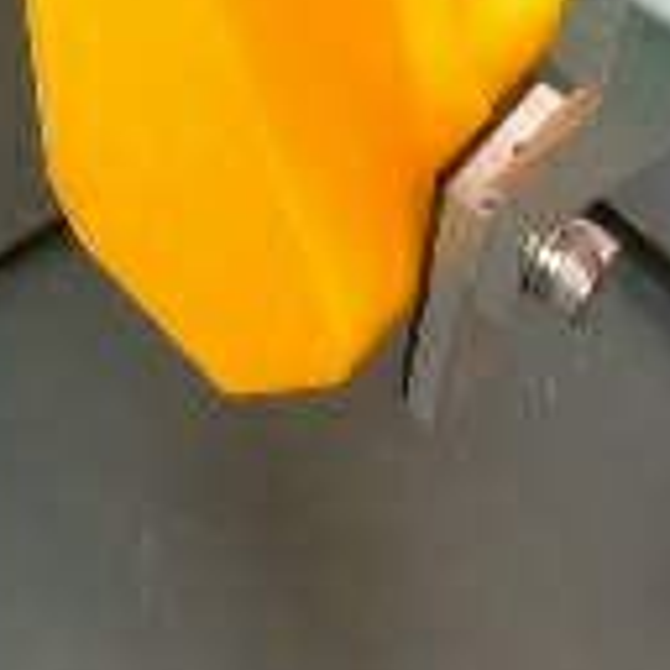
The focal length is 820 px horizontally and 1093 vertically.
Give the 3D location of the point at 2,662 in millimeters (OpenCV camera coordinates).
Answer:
(-83, 62, 195)

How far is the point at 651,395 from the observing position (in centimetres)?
25.9

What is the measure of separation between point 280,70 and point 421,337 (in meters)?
0.04

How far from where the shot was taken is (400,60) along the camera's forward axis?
123 mm

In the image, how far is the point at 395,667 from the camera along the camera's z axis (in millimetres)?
208

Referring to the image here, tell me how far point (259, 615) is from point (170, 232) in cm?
10.6

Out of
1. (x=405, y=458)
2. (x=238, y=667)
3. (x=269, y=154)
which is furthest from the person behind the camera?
(x=405, y=458)

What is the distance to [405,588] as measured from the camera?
0.22 m

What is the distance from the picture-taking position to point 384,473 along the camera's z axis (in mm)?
235

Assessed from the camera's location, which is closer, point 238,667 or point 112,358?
point 238,667

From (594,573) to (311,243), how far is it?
146mm

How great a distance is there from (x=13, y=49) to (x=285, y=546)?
14.2 cm

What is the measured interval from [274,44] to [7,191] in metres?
0.17

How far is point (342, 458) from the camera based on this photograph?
9.29 inches

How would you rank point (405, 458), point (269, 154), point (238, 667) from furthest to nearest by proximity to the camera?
1. point (405, 458)
2. point (238, 667)
3. point (269, 154)

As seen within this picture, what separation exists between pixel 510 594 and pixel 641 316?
3.67 inches

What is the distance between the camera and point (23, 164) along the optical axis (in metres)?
0.25

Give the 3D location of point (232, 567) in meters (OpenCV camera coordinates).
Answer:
(-0.028, 0.047, 0.215)

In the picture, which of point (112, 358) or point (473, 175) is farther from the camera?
point (112, 358)

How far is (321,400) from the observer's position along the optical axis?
24.5cm

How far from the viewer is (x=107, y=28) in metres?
0.11

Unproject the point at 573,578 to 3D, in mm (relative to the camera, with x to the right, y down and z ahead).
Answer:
(64, 50, 226)

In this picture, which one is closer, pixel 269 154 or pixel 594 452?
pixel 269 154
